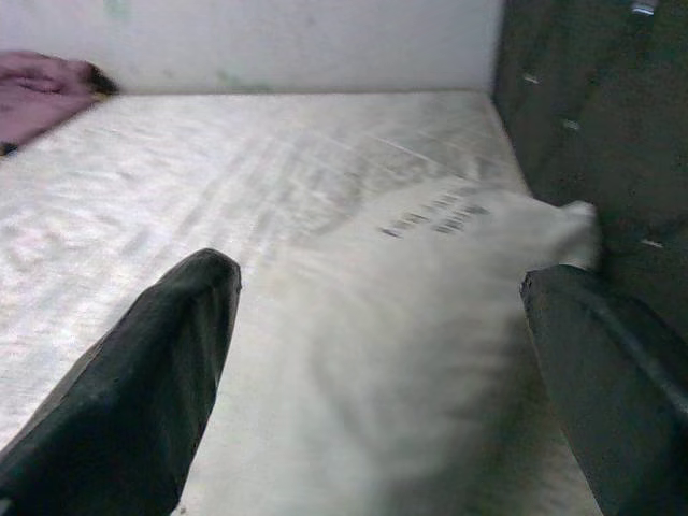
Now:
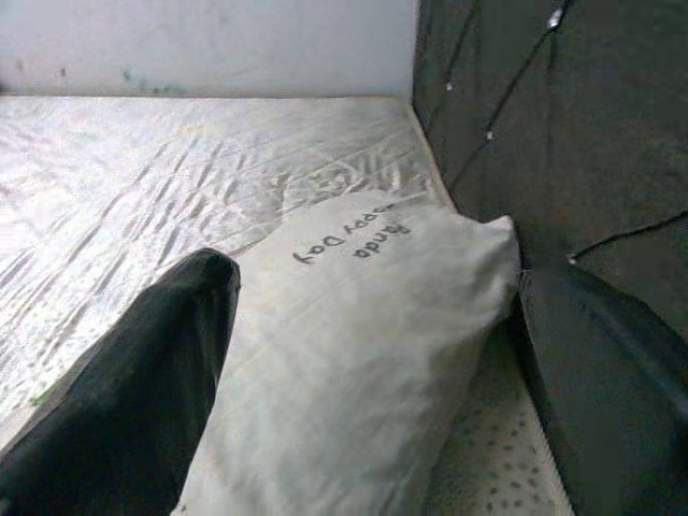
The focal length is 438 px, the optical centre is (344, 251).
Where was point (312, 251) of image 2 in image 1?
[397, 225]
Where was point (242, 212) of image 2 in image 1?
[325, 197]
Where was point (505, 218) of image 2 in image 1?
[584, 205]
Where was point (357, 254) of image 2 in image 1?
[439, 230]
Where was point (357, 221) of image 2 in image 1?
[438, 202]
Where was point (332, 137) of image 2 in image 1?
[411, 130]
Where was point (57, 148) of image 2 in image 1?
[165, 140]
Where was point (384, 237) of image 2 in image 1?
[464, 216]
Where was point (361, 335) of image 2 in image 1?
[443, 298]
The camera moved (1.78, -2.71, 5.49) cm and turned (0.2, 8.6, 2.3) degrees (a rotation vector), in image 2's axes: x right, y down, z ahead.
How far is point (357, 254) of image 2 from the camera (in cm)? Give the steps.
In image 1: (439, 230)
Lens distortion: small
Without the rotation = (439, 230) rotated by (-0.2, -8.6, -2.3) degrees = (371, 230)
Disparity in y = 230 - 254 = -24 px
Pixels from centre = 230 - 251 = -21 px
Depth = (focal length · move down - pixels from centre · move ahead) / disparity = (438 · (-2.71) - (-21) · 5.49) / (-24) = (-1186.98 - (-115.29)) / (-24) = -1071.69 / (-24) = 44.7 cm
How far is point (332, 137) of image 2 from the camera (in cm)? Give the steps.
In image 1: (411, 130)
Lens distortion: small
Without the rotation = (411, 130) rotated by (-0.2, -8.6, -2.3) degrees = (340, 132)
Disparity in x = 340 - 332 = 8 px, too small to triangulate
Depth ≈ 106.0 cm
